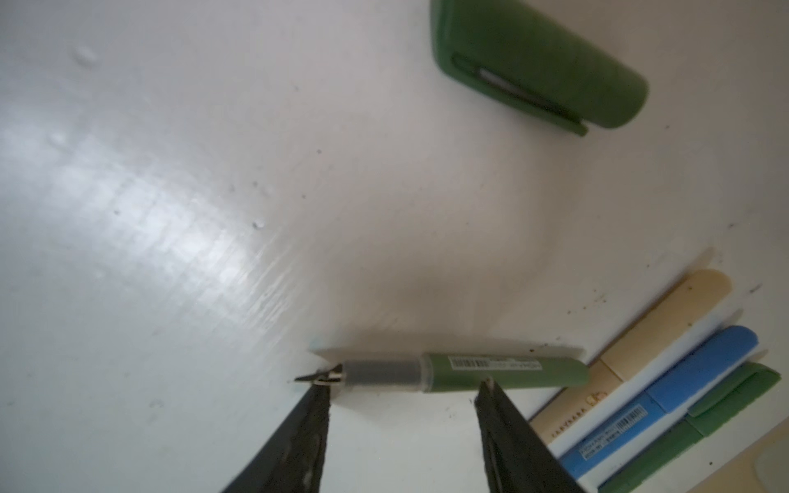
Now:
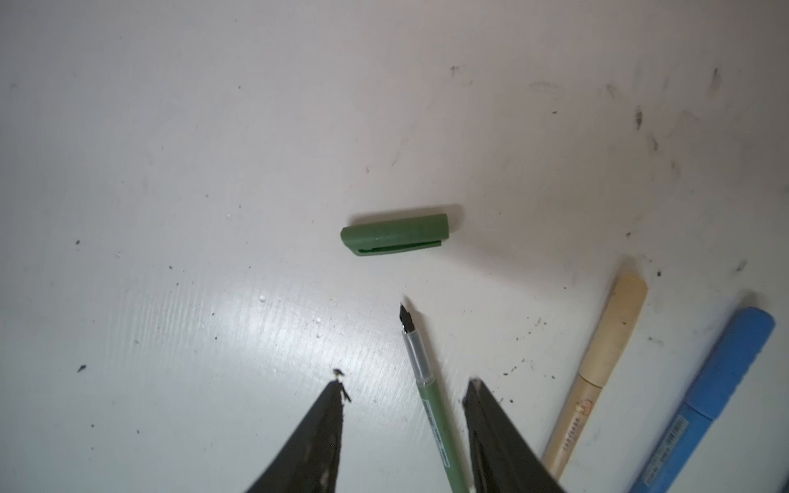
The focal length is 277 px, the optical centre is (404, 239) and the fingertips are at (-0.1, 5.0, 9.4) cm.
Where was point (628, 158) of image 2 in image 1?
out of view
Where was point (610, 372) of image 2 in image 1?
[641, 369]
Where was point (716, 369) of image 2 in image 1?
[687, 372]
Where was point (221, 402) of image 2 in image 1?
out of view
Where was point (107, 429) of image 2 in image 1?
out of view
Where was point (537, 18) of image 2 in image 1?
out of view
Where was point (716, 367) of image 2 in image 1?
[688, 369]
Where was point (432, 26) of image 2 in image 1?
out of view
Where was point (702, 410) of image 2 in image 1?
[662, 404]
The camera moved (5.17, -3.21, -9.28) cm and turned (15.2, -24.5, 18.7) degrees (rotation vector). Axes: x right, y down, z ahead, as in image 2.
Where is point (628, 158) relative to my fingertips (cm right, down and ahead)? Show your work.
Match in image 1: out of view, so can't triangulate
Depth ≈ 14.3 cm
Right of the camera ≈ 11.6 cm
Down from the camera ≈ -3.9 cm
From the fingertips = (right, down, depth) - fingertips = (11.6, -3.9, 14.3) - (-0.1, 5.0, 9.4) = (11.7, -8.9, 4.9) cm
Between the fingers? no
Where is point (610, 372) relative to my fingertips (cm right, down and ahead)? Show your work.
Match in image 1: (641, 369)
Lens distortion: small
Corrected for the turn = (641, 369) rotated by (-15.2, 24.5, -18.7) degrees = (1261, 438)
Parallax in x = 1261 - 610 = 651 px
Pixels from centre = 1261 - 404 = 857 px
Depth = (focal length × move right - pixels from centre × move ahead) / parallax = (277 × 5.17 - 857 × (-9.28)) / 651 = (1432.09 - (-7952.96)) / 651 = 9385.05 / 651 = 14.4 cm
Right of the camera ≈ 10.7 cm
Down from the camera ≈ 6.5 cm
From the fingertips = (right, down, depth) - fingertips = (10.7, 6.5, 14.4) - (-0.1, 5.0, 9.4) = (10.8, 1.5, 5.0) cm
Between the fingers? no
